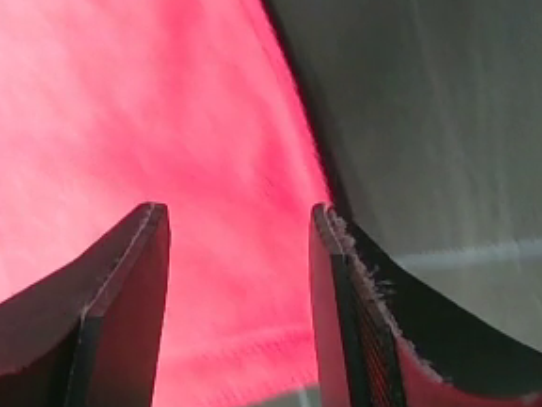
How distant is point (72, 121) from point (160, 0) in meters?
0.057

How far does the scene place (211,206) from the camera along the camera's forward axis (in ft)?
0.825

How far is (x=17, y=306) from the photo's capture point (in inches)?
3.55

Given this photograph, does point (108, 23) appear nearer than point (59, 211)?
Yes

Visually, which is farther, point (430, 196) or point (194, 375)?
point (194, 375)

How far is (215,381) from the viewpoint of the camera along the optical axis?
27.4 centimetres

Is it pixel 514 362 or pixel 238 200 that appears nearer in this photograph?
pixel 514 362

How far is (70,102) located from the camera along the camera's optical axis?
0.258m

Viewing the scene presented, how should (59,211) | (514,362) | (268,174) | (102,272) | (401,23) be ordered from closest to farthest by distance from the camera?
1. (514,362)
2. (102,272)
3. (401,23)
4. (268,174)
5. (59,211)

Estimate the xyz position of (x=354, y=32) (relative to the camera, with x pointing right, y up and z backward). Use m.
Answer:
(0.025, 0.051, -0.218)

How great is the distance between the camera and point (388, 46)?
0.709 ft

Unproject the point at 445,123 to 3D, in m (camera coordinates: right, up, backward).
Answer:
(0.051, 0.024, -0.217)

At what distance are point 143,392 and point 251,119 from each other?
5.10 inches

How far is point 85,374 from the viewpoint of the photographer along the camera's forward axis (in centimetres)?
7.8

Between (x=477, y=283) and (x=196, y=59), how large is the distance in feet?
0.369

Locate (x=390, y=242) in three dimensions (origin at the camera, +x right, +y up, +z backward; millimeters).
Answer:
(37, -12, -235)

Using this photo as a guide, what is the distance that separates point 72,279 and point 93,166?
0.170 meters

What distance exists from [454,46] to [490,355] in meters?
0.147

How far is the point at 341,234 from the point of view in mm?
126

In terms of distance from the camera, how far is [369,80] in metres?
0.221

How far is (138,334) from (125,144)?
154 millimetres

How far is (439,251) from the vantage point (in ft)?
0.755

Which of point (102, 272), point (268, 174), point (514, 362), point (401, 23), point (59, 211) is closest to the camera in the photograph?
point (514, 362)
